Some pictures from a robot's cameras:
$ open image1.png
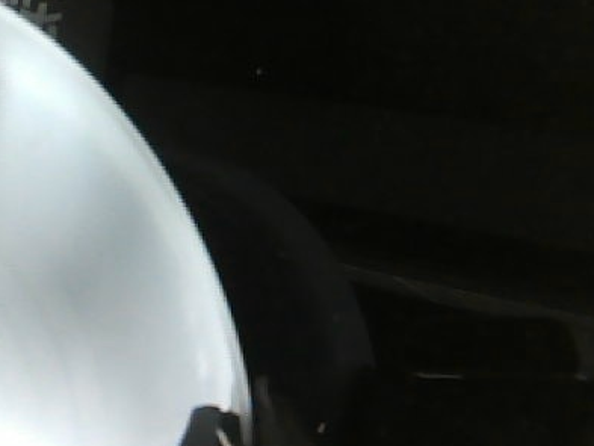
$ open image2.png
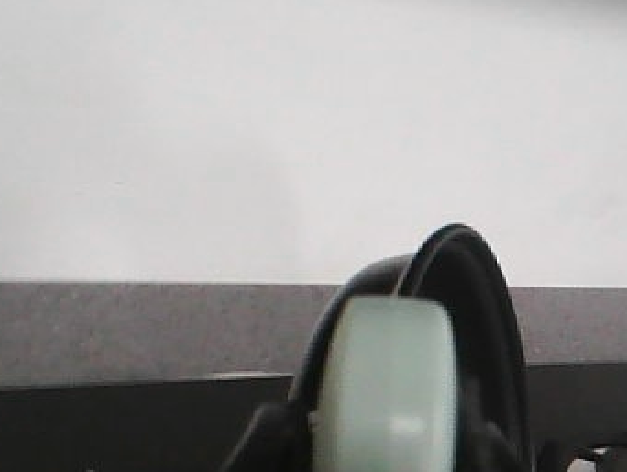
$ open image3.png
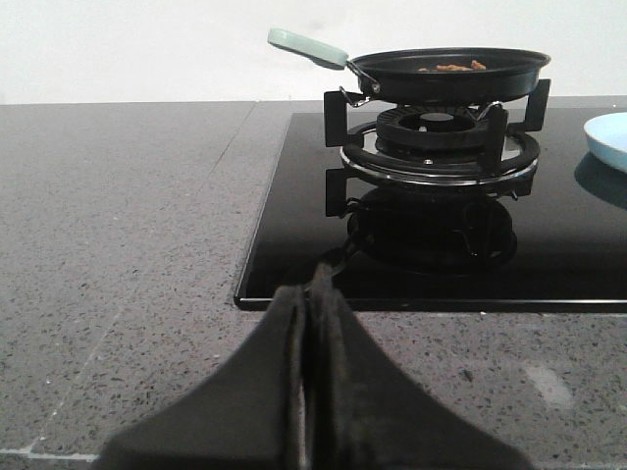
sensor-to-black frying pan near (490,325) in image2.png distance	25 cm
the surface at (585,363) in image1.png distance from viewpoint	15 cm
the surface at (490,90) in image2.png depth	62 cm
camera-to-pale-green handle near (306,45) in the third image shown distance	35 cm
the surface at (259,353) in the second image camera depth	60 cm
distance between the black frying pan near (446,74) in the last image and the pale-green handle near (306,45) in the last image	10 cm
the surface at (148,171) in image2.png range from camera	57 cm
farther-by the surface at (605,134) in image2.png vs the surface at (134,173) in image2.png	12 cm
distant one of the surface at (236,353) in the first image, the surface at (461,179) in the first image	the surface at (461,179) in the first image
